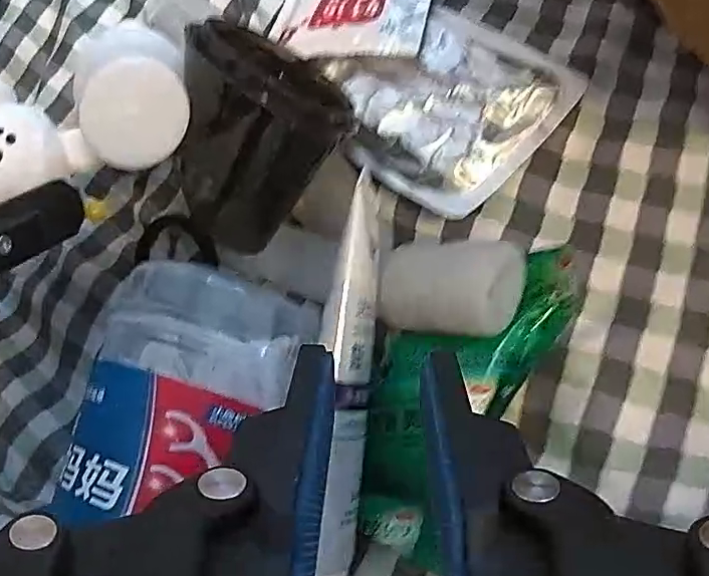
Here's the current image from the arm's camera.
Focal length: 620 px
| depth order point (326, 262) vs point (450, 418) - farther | point (326, 262) |
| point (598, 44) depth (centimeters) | 19 |
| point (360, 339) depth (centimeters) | 15 |
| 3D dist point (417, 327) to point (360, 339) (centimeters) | 2 |
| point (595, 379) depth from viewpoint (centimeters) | 15 |
